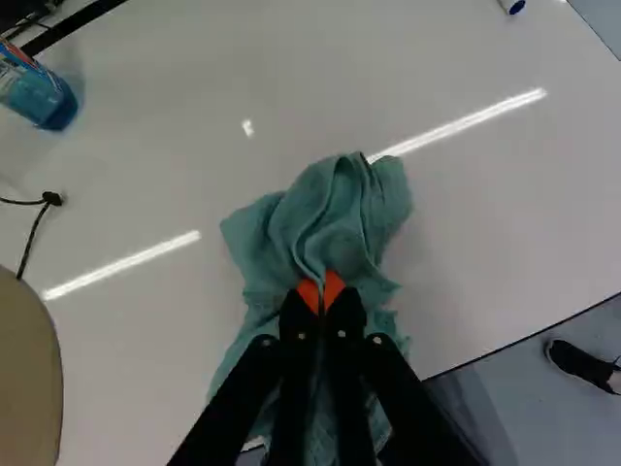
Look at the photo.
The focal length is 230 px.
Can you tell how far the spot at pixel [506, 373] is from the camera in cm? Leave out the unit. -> 86.3
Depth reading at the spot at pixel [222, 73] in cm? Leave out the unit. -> 27.8
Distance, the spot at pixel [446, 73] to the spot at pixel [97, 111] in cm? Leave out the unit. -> 42.3
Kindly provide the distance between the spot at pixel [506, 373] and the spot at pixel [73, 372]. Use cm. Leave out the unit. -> 121.1
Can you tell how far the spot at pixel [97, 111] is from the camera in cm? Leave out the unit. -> 29.0
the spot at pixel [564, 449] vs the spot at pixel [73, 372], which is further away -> spot at pixel [564, 449]
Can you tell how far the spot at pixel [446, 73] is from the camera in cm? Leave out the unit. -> 24.4
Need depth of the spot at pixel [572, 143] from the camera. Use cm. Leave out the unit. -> 21.7
